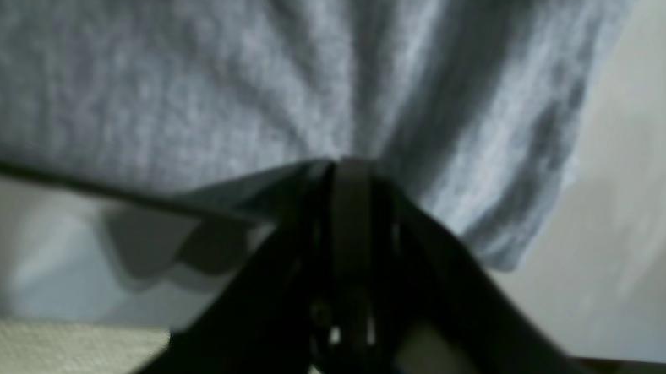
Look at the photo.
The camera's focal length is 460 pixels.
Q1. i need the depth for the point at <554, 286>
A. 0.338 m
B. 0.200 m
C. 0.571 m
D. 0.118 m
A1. B.

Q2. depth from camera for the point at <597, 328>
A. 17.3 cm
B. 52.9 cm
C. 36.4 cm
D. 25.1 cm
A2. D.

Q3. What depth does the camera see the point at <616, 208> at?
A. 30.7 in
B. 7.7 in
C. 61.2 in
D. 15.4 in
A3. B.

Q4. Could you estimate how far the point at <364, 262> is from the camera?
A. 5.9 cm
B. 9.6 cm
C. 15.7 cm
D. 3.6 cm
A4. B.

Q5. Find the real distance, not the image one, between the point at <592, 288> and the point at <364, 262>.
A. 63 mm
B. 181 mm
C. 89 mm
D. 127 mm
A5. B.

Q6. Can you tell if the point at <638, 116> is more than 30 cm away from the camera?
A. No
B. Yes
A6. A.

